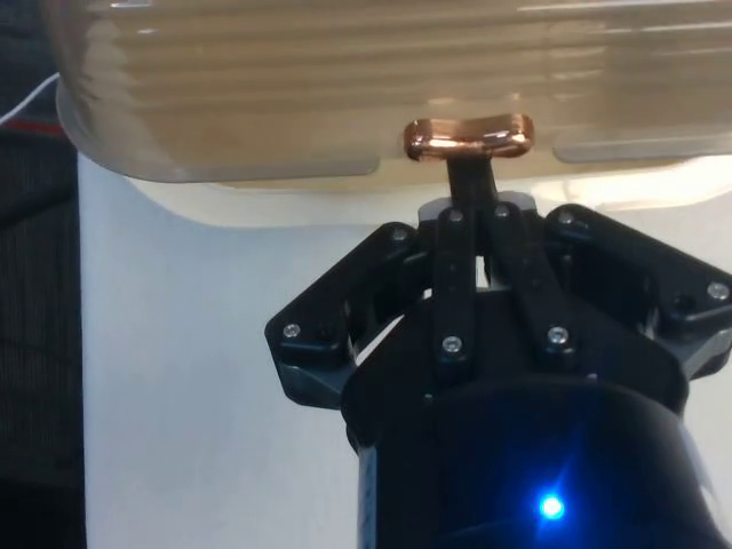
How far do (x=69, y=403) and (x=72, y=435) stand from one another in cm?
7.7

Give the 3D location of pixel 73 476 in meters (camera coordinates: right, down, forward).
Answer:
(-0.640, 0.413, 1.525)

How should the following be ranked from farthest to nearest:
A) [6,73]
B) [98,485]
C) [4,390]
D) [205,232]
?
1. [4,390]
2. [6,73]
3. [98,485]
4. [205,232]

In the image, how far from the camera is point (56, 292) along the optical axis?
4.582ft

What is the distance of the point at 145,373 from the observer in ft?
1.816

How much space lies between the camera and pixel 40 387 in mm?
1463

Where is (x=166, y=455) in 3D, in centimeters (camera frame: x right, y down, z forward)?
(-16.5, 13.9, 57.4)

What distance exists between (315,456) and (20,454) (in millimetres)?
1211

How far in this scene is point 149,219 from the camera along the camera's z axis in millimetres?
516

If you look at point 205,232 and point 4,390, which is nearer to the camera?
point 205,232

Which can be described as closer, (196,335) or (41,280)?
(196,335)

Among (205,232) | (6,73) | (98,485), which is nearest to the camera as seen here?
(205,232)

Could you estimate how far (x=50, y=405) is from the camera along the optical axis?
147.4 centimetres

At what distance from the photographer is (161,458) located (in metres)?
0.575

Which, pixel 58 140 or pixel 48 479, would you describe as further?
pixel 48 479

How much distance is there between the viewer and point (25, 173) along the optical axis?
134.6 centimetres

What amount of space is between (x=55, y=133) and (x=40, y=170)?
82 mm

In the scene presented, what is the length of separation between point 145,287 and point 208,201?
20.8cm

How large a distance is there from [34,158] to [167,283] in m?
0.969

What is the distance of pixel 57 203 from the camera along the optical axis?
940 mm

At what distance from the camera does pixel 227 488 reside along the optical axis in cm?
57.8

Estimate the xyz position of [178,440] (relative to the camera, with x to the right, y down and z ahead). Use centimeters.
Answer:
(-15.4, 12.6, 56.9)

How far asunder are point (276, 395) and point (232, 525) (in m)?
0.129
